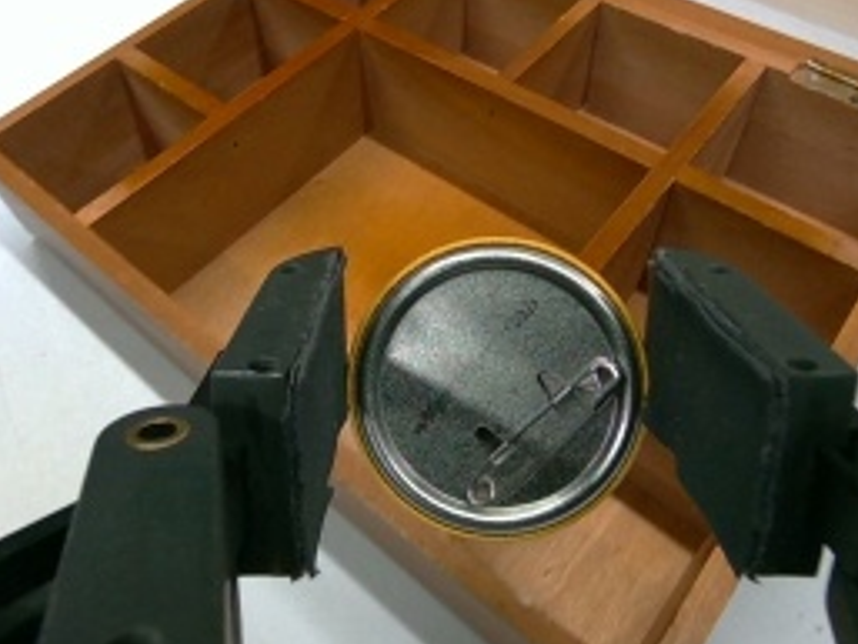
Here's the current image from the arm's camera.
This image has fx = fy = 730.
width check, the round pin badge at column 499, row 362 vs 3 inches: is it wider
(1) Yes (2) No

2

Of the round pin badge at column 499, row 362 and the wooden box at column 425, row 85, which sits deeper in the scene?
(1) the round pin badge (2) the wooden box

2

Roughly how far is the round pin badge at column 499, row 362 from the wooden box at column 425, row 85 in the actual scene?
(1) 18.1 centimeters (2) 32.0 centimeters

1

